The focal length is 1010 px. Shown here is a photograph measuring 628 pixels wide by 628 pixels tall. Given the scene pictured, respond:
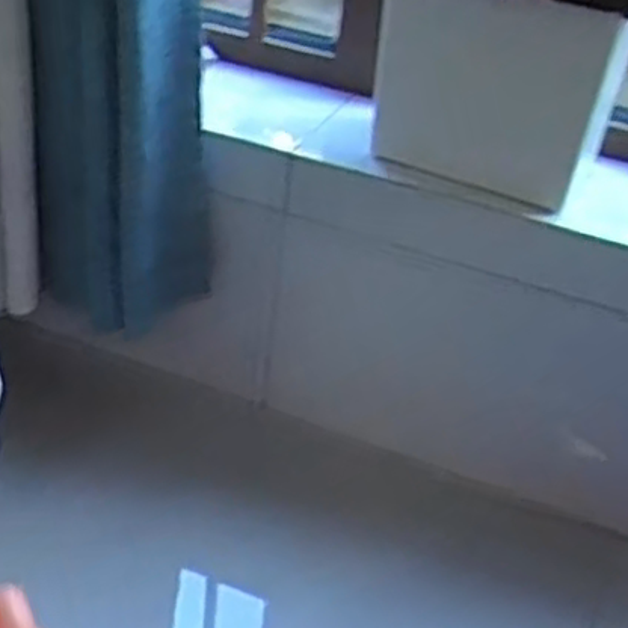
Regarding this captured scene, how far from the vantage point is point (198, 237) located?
116.3 centimetres

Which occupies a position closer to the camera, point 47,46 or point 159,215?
point 47,46

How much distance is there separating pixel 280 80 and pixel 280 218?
21.9cm

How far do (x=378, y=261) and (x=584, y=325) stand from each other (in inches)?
9.94

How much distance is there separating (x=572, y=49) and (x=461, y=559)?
29.35 inches

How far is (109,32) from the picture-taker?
0.924 metres

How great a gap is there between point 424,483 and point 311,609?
0.490 m

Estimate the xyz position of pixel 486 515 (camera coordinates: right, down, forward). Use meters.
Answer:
(0.223, 0.260, 1.319)

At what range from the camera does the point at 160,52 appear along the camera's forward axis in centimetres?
97.4

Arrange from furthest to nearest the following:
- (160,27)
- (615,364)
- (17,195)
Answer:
1. (615,364)
2. (17,195)
3. (160,27)

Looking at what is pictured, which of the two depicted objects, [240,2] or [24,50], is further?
[240,2]

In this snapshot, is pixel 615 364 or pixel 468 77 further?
pixel 615 364

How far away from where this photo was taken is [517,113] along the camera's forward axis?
102.6 cm

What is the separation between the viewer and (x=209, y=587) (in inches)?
71.62

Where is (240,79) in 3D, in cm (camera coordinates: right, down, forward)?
(-9.2, -29.4, 125.7)

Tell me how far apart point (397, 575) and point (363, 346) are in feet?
1.372

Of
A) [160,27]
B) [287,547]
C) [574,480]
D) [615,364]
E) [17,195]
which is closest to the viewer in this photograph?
[160,27]

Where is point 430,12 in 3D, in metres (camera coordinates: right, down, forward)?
(0.117, -0.302, 1.013)

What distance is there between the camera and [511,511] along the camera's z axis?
126.5cm

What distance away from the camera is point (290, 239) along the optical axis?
1.164 m

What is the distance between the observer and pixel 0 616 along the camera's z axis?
42.0 centimetres

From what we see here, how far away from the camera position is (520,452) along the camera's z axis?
4.619 ft

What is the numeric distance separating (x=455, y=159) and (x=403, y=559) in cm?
70.3
